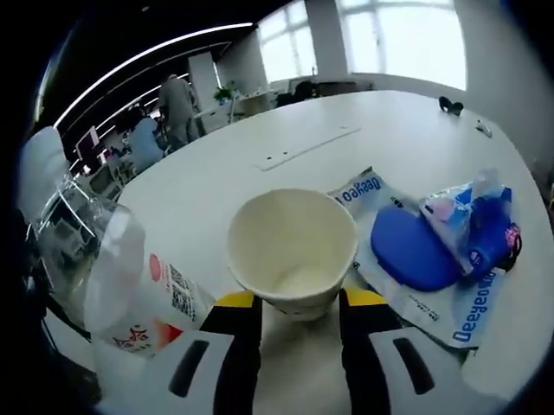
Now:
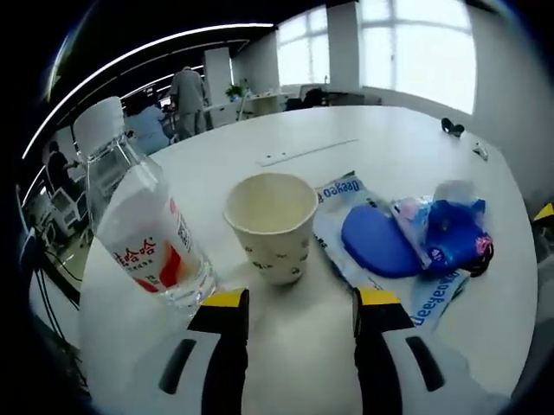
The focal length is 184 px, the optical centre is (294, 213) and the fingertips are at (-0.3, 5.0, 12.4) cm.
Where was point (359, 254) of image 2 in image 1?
[395, 268]
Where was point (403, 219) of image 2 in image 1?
[437, 221]
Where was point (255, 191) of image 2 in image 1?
[267, 212]
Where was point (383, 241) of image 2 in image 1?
[417, 248]
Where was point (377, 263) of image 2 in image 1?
[415, 275]
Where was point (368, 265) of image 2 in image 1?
[406, 280]
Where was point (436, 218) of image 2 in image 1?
[473, 217]
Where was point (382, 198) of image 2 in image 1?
[407, 195]
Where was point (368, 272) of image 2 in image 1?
[407, 289]
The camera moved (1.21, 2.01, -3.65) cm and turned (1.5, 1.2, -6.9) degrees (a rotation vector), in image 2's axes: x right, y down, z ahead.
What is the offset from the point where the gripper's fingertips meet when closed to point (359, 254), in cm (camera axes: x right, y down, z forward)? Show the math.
Match in image 1: (395, 268)
Lens distortion: too large to triangulate
Depth by eye ≈ 16.6 cm
Right of the camera ≈ 6.3 cm
Down from the camera ≈ 4.0 cm
From the fingertips = (right, down, depth) − fingertips = (6.3, 4.0, 16.6) − (-0.3, 5.0, 12.4) = (6.6, -1.0, 4.2) cm
Between the fingers? no
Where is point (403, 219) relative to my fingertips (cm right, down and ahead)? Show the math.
Match in image 1: (437, 221)
Lens distortion: too large to triangulate
Depth by eye ≈ 17.5 cm
Right of the camera ≈ 11.9 cm
Down from the camera ≈ 0.7 cm
From the fingertips = (right, down, depth) − fingertips = (11.9, 0.7, 17.5) − (-0.3, 5.0, 12.4) = (12.2, -4.3, 5.1) cm
Between the fingers? no
